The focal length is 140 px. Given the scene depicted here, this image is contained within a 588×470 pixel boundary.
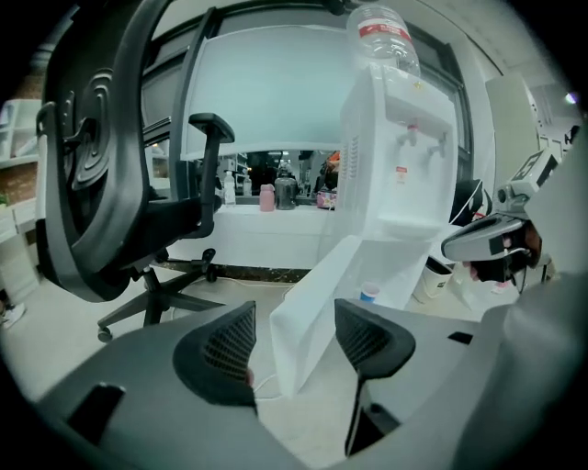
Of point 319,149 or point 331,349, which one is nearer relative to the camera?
point 331,349

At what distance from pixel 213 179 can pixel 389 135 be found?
46.2 cm

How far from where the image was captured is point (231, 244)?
0.66 meters

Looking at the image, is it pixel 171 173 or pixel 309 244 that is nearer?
pixel 309 244

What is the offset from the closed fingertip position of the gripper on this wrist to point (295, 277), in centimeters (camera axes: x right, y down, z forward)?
(-0.5, 17.9, 61.1)

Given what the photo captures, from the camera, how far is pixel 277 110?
731 mm

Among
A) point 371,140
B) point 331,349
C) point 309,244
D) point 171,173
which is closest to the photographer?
point 371,140

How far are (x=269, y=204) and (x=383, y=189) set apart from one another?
20.87 inches

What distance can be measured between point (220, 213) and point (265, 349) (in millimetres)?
604

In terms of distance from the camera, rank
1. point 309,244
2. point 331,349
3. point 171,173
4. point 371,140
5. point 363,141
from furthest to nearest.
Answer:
point 171,173
point 309,244
point 331,349
point 363,141
point 371,140

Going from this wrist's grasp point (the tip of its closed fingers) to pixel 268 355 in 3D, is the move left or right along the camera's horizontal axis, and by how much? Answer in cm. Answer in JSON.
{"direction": "left", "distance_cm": 9.7}

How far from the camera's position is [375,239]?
0.30m

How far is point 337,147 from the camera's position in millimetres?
816

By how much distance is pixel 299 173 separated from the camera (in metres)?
0.97

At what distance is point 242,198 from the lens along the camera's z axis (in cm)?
88.0

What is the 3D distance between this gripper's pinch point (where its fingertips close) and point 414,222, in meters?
0.34

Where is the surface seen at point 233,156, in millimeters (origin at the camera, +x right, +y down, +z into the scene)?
(-444, -569, 884)

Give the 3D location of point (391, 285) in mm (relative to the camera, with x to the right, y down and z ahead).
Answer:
(396, 211, 479)

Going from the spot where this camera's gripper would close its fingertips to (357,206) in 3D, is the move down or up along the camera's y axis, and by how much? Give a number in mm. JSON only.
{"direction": "up", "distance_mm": 126}

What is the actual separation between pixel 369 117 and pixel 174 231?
0.50 meters

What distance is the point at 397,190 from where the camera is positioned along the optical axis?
0.29m

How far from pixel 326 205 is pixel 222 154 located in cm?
79.8

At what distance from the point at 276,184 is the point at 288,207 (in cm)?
14.6

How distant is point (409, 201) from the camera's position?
11.61 inches

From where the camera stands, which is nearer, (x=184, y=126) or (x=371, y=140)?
(x=371, y=140)

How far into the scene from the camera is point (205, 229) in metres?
0.34

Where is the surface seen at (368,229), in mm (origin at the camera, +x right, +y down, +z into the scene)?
(171, -10, 297)
